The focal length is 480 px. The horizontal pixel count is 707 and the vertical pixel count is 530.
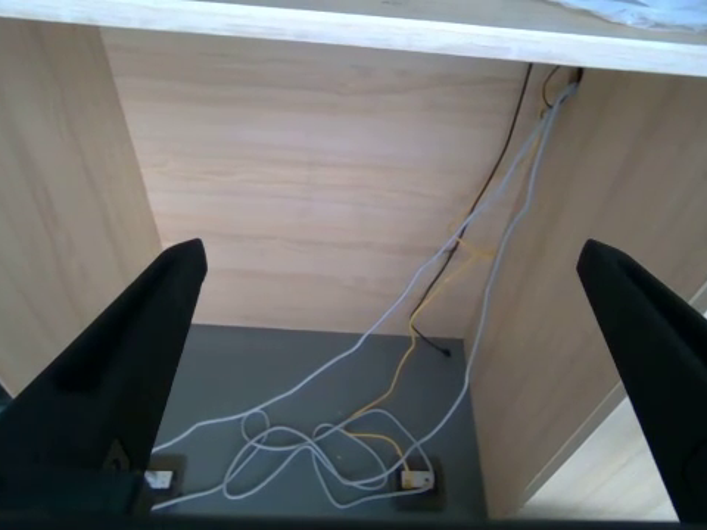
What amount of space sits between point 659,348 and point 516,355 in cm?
89.6

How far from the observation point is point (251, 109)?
34.25 inches

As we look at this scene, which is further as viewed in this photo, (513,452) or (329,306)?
(329,306)

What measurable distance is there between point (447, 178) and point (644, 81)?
1.293 feet

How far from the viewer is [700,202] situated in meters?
0.503

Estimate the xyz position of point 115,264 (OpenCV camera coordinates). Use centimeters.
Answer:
(-40.9, 0.1, 86.0)

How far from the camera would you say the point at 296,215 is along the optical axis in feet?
3.379

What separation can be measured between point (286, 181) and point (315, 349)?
46.2 cm

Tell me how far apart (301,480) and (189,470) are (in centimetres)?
23.7

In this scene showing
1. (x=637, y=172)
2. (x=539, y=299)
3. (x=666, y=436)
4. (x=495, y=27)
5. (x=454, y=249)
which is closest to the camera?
(x=666, y=436)

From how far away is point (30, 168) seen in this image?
62.5 centimetres

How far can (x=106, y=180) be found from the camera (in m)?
0.824

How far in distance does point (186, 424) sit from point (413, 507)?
0.525 m

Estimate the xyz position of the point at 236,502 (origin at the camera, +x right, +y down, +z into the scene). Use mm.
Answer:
(-242, 492, 1018)

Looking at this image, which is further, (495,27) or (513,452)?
(513,452)

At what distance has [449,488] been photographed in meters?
1.062

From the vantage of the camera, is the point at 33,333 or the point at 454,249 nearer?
the point at 33,333

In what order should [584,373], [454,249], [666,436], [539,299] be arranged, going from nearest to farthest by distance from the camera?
[666,436] → [584,373] → [539,299] → [454,249]

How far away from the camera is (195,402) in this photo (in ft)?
3.724

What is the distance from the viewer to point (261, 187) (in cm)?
98.3

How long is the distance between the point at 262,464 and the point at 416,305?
49.8 cm

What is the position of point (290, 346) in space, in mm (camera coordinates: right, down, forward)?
(-158, 210, 1245)

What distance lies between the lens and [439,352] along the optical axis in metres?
1.258
